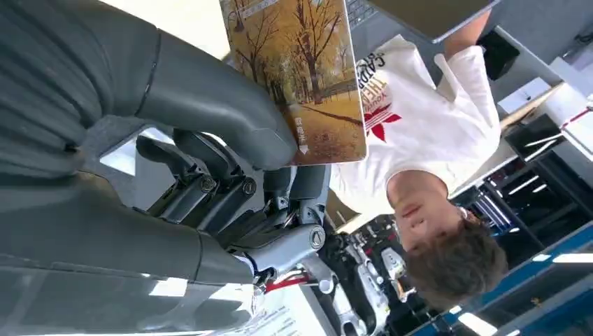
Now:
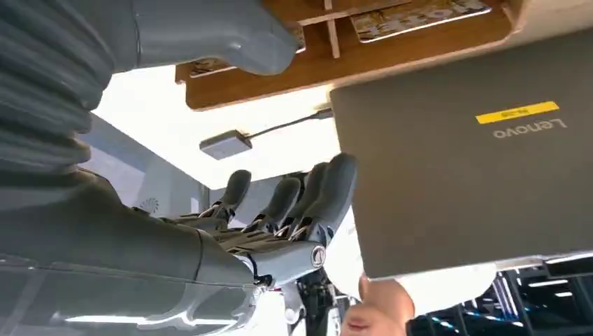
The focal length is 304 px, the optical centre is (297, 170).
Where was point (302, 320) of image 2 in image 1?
[337, 285]
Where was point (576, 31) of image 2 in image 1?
out of view
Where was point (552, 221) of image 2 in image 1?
out of view
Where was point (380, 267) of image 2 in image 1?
[442, 31]
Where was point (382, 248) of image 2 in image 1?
[435, 22]
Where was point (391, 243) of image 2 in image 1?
[440, 16]
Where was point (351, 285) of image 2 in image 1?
[379, 202]
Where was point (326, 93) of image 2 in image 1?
out of view
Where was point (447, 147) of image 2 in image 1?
out of view
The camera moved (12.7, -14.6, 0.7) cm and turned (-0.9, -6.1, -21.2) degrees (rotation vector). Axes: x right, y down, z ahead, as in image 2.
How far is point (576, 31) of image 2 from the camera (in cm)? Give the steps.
In image 1: out of view, so can't triangulate
Estimated depth ≈ 35.0 cm
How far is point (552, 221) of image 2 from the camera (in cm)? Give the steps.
In image 1: out of view, so can't triangulate
Estimated depth ≈ 23.2 cm
